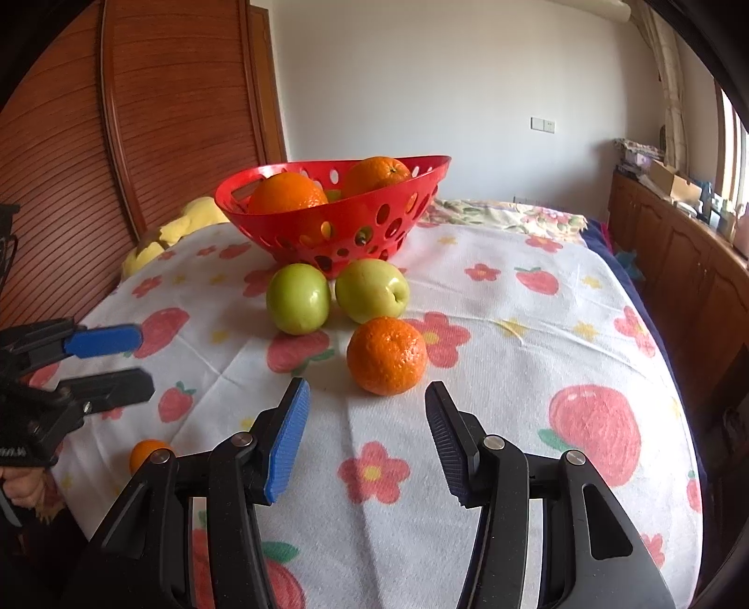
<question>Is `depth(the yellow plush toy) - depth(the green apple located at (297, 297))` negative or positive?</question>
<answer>Positive</answer>
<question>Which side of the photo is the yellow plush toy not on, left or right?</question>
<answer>Right</answer>
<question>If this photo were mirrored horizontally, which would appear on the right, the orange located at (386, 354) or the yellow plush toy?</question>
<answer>The yellow plush toy</answer>
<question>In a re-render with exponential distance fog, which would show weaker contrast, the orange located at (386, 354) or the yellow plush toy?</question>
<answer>The yellow plush toy</answer>
